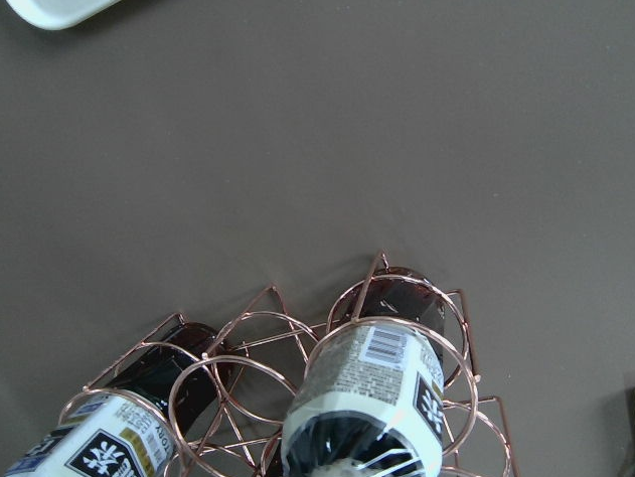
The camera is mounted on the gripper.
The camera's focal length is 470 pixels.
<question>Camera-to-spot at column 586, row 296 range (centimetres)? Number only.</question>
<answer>32</answer>
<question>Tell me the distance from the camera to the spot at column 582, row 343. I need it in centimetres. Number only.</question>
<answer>34</answer>
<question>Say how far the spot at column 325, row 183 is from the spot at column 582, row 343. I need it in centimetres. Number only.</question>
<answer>22</answer>
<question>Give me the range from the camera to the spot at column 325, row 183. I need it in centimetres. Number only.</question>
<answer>33</answer>
